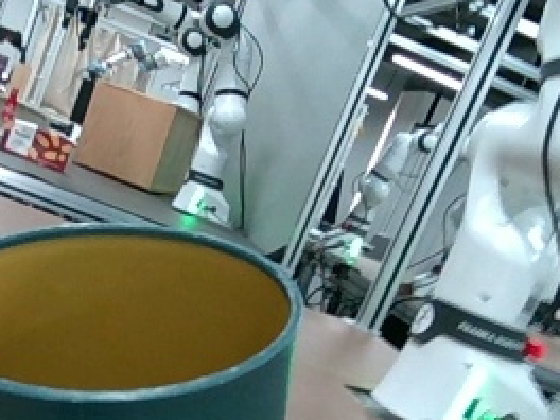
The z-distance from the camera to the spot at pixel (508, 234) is 38.0 inches.
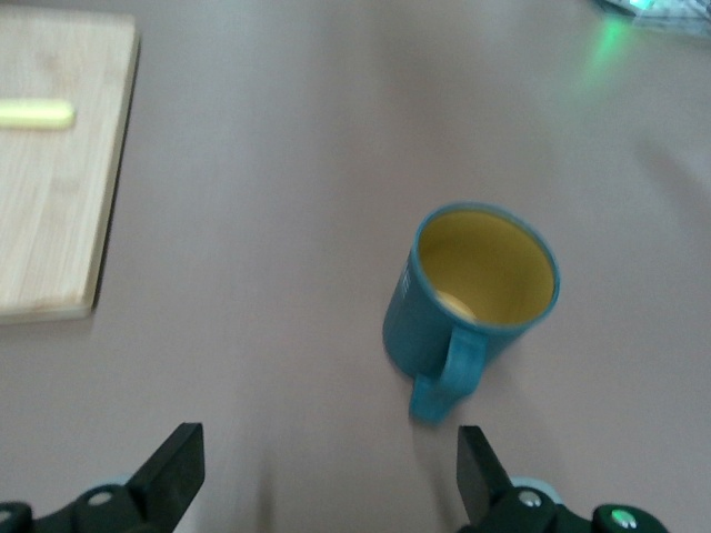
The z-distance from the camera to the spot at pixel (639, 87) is 22.4 inches.
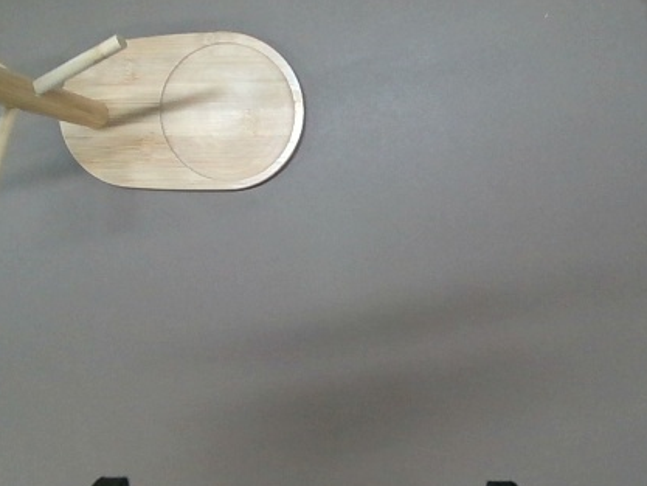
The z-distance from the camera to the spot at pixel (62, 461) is 22.9 inches.
